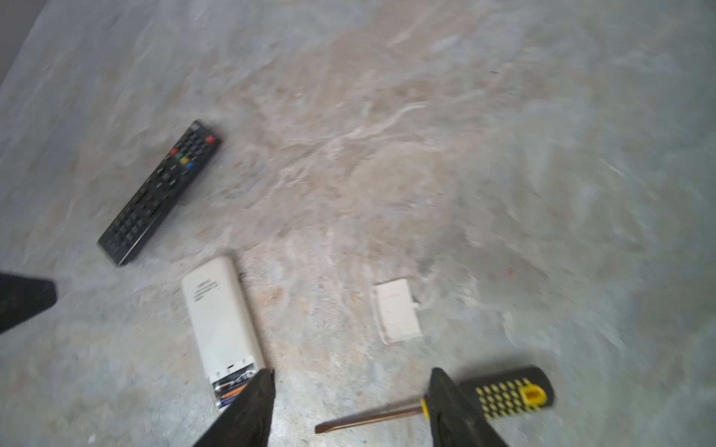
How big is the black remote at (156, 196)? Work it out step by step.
True span ≈ 17.2 cm
Edge pixels: (109, 256), (210, 131)
Apparent span = √((210 - 109)² + (256 - 131)²) = 161 px
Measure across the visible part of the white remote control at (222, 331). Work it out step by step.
True span ≈ 5.5 cm
Edge pixels: (197, 339), (252, 322)
Apparent span = √((252 - 197)² + (339 - 322)²) = 58 px
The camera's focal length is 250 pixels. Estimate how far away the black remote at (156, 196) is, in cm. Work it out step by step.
Depth = focal length · true span / apparent span = 250 · 17.2 / 161 = 26.7 cm
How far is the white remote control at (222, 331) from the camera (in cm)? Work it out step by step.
Depth = focal length · true span / apparent span = 250 · 5.5 / 58 = 23.7 cm
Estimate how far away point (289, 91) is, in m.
0.304
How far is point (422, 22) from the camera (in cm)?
29.0
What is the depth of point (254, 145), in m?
0.298
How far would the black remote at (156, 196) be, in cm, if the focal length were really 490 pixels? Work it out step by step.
Depth = focal length · true span / apparent span = 490 · 17.2 / 161 = 52.3 cm
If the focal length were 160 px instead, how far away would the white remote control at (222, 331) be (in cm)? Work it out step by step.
Depth = focal length · true span / apparent span = 160 · 5.5 / 58 = 15.2 cm
